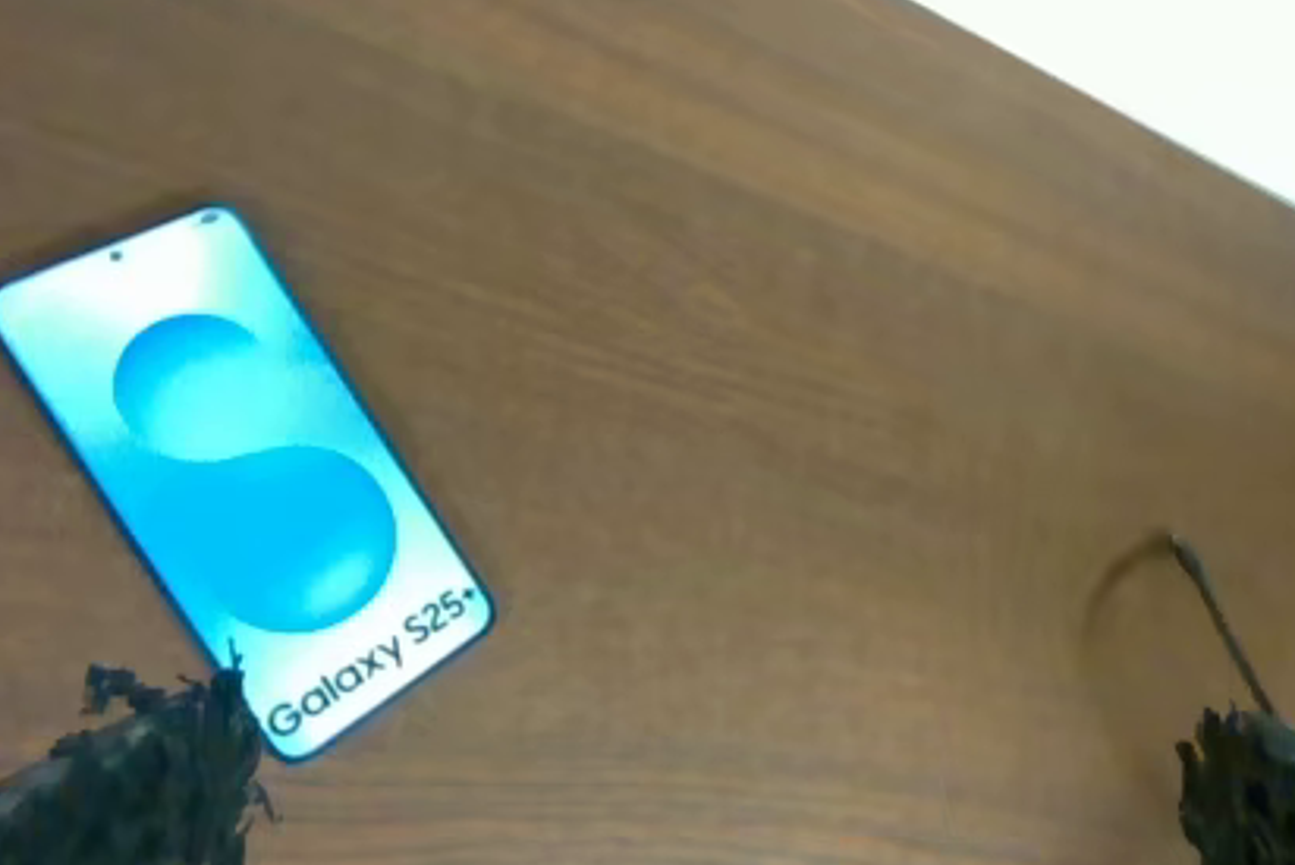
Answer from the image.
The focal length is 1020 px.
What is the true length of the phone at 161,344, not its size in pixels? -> 15.7 centimetres
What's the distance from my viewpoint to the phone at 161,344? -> 29.9 centimetres
